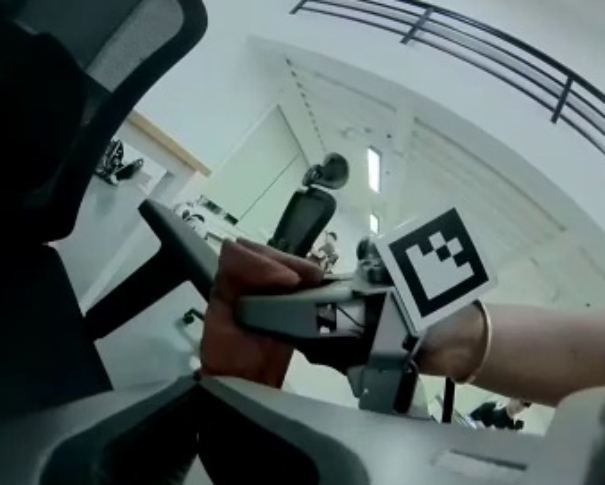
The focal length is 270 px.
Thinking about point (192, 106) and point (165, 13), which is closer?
point (165, 13)

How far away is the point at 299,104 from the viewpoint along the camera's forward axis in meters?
4.214

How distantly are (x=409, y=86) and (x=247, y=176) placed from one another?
9.642 ft

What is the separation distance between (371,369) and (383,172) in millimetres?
4135

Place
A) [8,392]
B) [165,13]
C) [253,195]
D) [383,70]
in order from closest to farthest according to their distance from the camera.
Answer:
1. [8,392]
2. [165,13]
3. [383,70]
4. [253,195]

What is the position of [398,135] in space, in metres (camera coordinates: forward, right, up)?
(3.030, 1.084, 1.144)

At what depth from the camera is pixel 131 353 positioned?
34.47 inches

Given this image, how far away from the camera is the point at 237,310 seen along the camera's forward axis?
226mm

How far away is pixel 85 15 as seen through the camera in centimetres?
23.8

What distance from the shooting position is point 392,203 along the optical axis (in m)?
5.163

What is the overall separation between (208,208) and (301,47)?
2.712 m

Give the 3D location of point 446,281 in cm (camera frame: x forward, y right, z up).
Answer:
(17.7, 9.2, -2.4)

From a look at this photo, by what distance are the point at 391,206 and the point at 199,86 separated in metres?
3.964

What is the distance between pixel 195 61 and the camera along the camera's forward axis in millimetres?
2462

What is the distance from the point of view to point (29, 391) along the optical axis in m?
0.165

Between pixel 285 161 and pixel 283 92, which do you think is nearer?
pixel 283 92

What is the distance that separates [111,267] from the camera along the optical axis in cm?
69.0

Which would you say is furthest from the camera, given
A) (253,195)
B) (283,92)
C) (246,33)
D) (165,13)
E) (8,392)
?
(253,195)

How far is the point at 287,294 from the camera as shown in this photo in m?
0.218

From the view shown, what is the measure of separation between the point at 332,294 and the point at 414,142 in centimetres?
345.2

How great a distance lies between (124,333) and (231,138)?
3.257m

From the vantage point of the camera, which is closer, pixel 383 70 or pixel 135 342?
pixel 135 342

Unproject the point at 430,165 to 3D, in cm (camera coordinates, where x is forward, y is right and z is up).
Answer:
(333.7, 155.2, 89.2)
